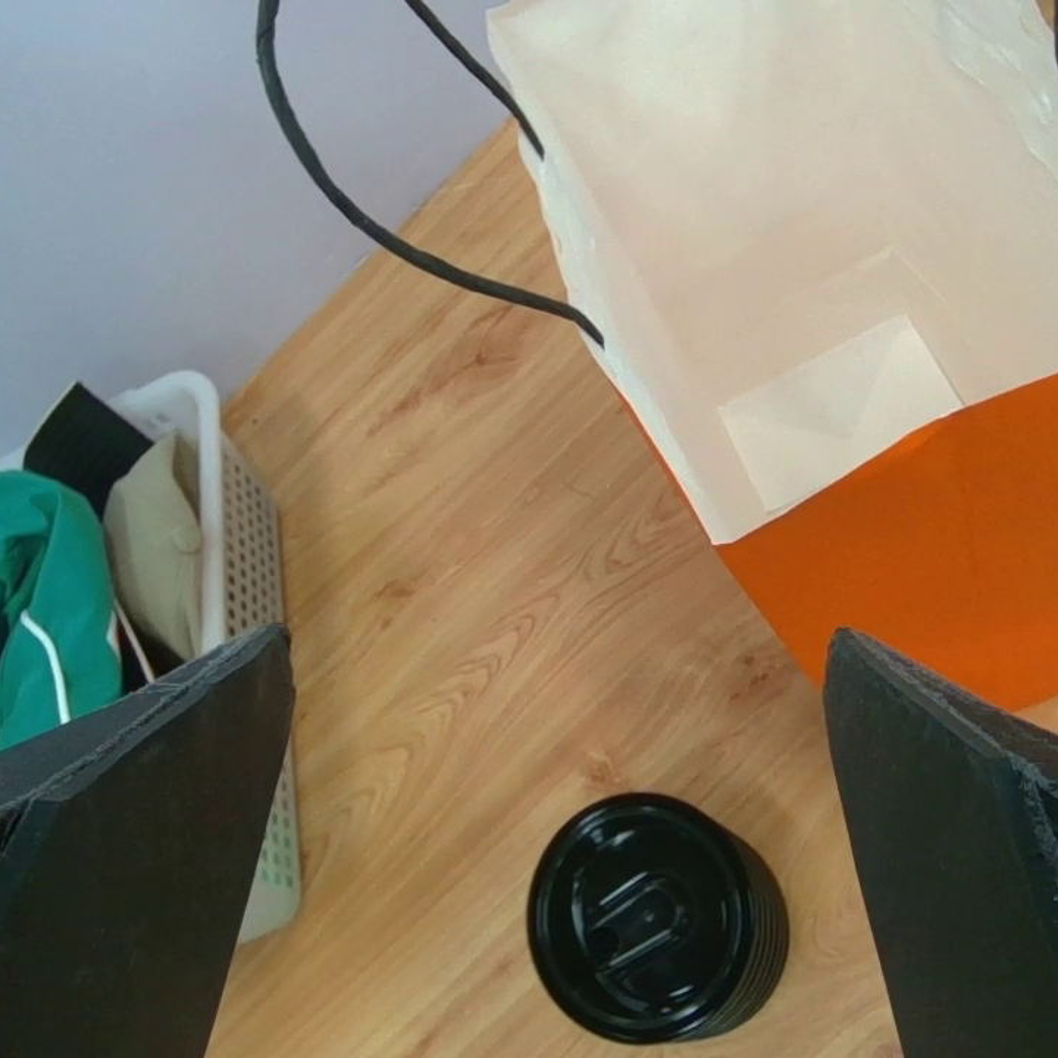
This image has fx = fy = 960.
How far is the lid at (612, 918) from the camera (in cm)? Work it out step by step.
Physical span ≈ 8.6 cm
Opposite edges: (529, 918), (753, 918)
Span in the image = 753 - 529 = 224 px
Depth = focal length × physical span / span in the image = 960 × 8.6 / 224 = 36.9 cm
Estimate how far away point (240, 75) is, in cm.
57.1
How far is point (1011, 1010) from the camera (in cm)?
8.7
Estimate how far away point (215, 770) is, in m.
0.115
